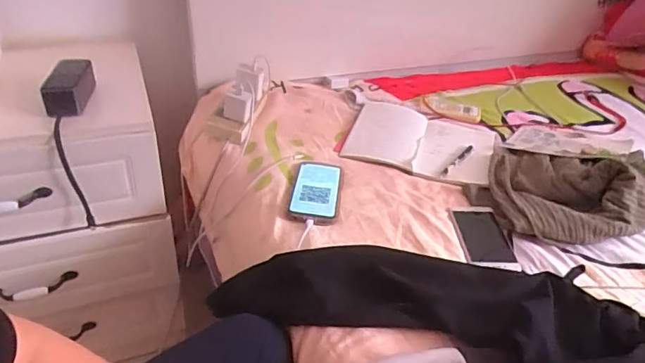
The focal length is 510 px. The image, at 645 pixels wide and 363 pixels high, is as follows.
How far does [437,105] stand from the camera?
1097mm

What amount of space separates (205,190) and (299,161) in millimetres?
189

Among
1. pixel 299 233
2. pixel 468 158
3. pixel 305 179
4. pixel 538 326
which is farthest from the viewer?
pixel 468 158

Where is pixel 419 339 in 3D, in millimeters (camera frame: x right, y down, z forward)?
(112, 183, 588)

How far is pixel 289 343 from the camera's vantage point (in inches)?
24.33

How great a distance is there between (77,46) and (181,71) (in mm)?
288

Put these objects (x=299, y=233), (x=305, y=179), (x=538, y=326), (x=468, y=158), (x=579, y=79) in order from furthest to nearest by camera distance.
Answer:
(x=579, y=79), (x=468, y=158), (x=305, y=179), (x=299, y=233), (x=538, y=326)

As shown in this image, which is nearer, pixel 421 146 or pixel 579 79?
pixel 421 146

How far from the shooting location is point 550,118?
107.9 cm

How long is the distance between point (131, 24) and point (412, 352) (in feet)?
3.60

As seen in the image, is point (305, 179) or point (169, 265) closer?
point (305, 179)

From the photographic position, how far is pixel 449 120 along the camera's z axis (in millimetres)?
1057

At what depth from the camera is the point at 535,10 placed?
4.537ft

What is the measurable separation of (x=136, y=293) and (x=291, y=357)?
0.46 meters

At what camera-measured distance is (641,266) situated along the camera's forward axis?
721mm

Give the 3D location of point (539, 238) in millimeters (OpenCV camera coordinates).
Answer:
(321, 85, 755)

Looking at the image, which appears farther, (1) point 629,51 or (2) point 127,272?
(1) point 629,51

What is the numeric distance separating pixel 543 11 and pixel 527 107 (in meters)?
0.43

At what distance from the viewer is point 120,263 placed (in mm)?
897

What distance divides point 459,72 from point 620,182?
542mm

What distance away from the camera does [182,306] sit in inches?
41.74

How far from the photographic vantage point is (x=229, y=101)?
3.036ft

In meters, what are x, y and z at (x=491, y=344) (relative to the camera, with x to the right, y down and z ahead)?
(0.189, 0.183, 0.570)
